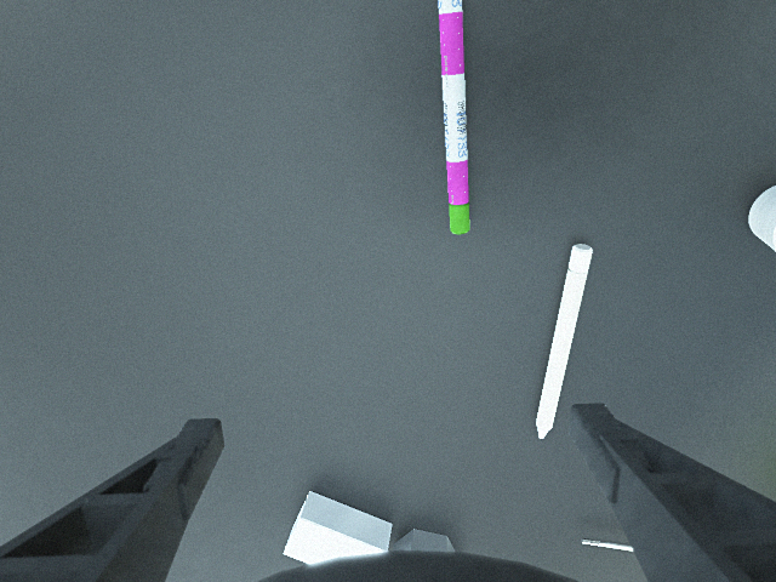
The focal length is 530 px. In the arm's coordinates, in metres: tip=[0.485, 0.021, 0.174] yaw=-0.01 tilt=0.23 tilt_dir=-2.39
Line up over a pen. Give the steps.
Pen: pixel (455, 113)
Spot straight below the gripper: (432, 245)
Gap right in the image ≈ 0.009 m
Gap up in the image ≈ 0.062 m
Image right, in the arm's axes = (cos(yaw), sin(yaw)) = (cos(-0.01), sin(-0.01)) = (1.000, -0.010)
Image up, in the arm's axes = (-sin(yaw), cos(yaw)) = (0.010, 1.000)
Move = gap right × image right + gap up × image up = 0.009 × (1.000, -0.010) + 0.062 × (0.010, 1.000) = (0.010, 0.062) m
New position = tip + move = (0.485, 0.021) + (0.010, 0.062) = (0.495, 0.083) m
Distance to move = √(0.010² + 0.062²) = 0.063 m
Lined up to begin with (within 0.02 m)? 0.063 ≥ 0.02, so no
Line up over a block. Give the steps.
Block: pixel (335, 531)
Spot straight below the gripper: (432, 245)
Gap right in the image ≈ -0.058 m
Gap up in the image ≈ -0.185 m
Image right, in the arm's axes = (cos(yaw), sin(yaw)) = (cos(-0.01), sin(-0.01)) = (1.000, -0.010)
Image up, in the arm's axes = (-sin(yaw), cos(yaw)) = (0.010, 1.000)
Move = gap right × image right + gap up × image up = -0.058 × (1.000, -0.010) + (-0.185) × (0.010, 1.000) = (-0.060, -0.184) m
New position = tip + move = (0.485, 0.021) + (-0.060, -0.184) = (0.425, -0.163) m
Distance to move = √((-0.060)² + (-0.184)²) = 0.194 m
Lined up to begin with (within 0.02 m)? 0.194 ≥ 0.02, so no
